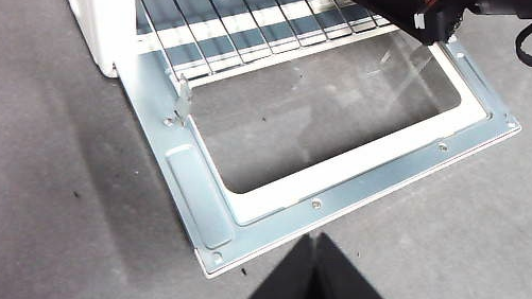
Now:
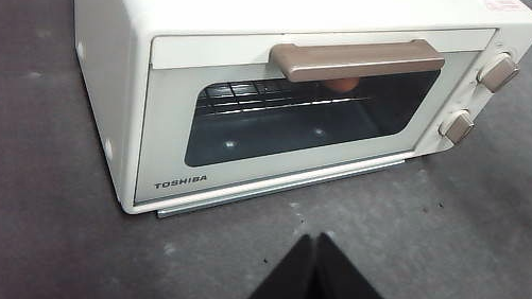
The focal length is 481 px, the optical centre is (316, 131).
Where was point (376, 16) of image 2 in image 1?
out of view
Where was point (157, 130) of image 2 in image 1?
out of view
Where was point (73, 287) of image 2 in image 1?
[64, 155]
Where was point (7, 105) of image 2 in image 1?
out of view
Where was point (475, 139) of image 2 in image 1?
out of view
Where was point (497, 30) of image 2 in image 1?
out of view
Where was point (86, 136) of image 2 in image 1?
out of view
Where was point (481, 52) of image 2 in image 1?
out of view
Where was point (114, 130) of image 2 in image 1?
out of view
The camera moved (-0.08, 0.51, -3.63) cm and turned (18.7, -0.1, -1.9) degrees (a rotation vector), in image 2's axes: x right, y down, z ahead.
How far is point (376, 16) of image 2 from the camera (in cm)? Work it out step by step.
Match in image 1: out of view, so can't triangulate
Depth by eye ≈ 35.0 cm
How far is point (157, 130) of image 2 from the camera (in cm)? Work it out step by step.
Match in image 1: out of view, so can't triangulate
Depth by eye ≈ 32.5 cm
